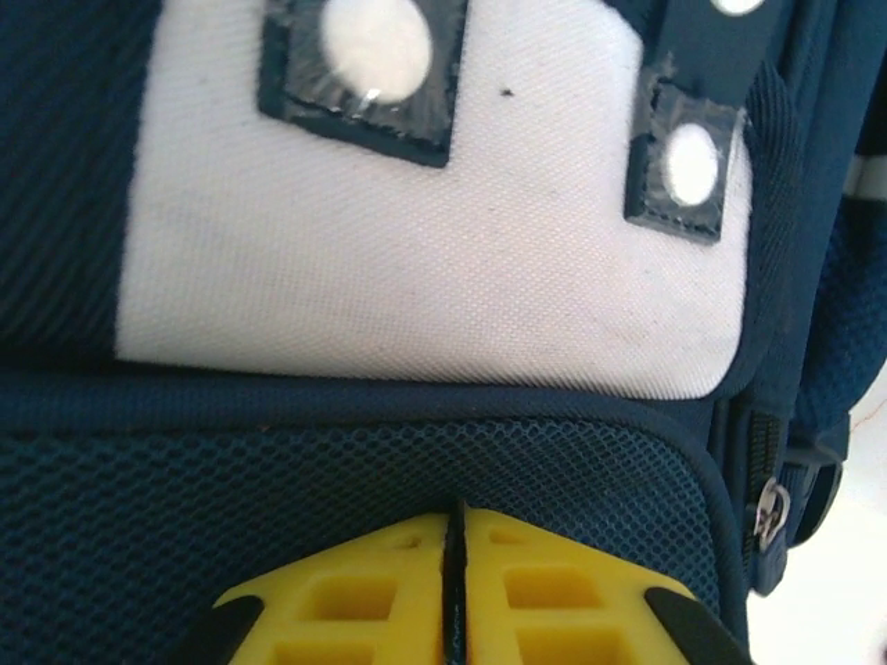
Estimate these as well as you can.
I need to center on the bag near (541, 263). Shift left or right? right
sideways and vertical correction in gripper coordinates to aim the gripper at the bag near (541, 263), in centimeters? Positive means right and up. 1.3, 4.6
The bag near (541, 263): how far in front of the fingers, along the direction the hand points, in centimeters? 0.7
